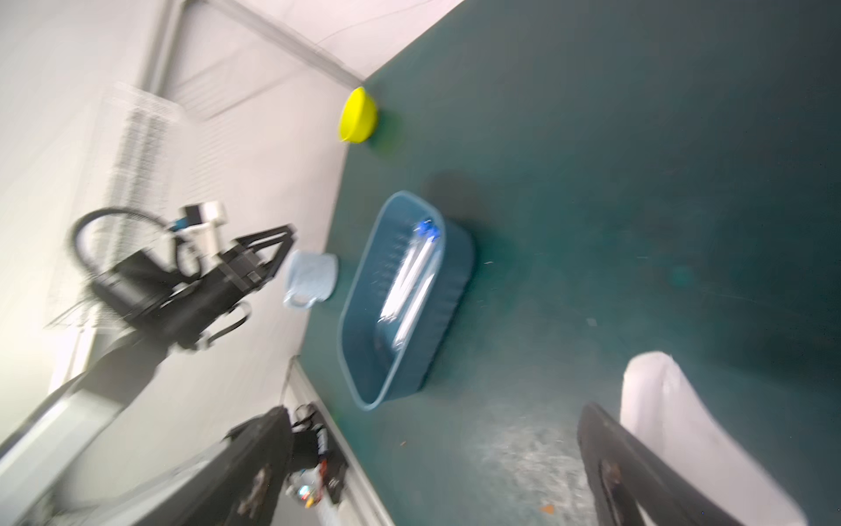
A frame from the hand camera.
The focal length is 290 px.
Tell me how far the end effector's fingertips are from the blue plastic tray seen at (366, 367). No need to be exact. Answer: About 36 cm
